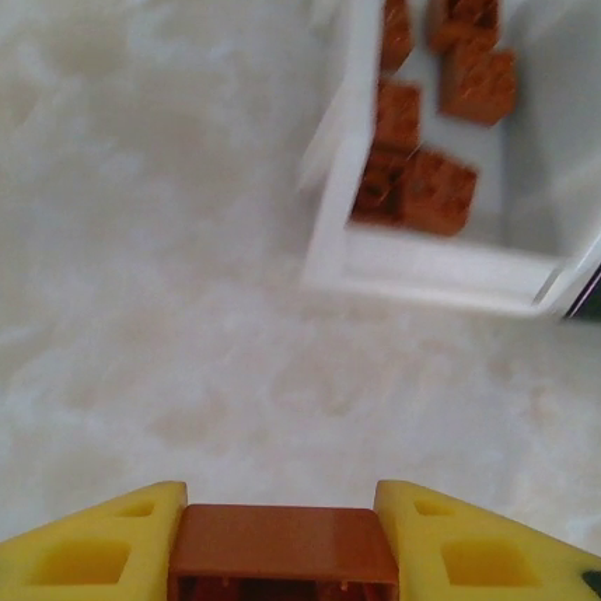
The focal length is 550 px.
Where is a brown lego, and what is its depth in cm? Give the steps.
Position in the image: (464, 6)
Edge pixels: (427, 14), (499, 14)
Apparent span = 499 - 427 = 72 px
True span: about 3.7 cm
Depth = focal length * true span / apparent span = 550 * 3.7 / 72 = 28.3 cm
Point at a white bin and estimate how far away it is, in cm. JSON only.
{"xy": [563, 166], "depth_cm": 24.0}
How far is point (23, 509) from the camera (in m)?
0.21
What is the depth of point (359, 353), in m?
0.25
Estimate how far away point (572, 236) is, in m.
0.23
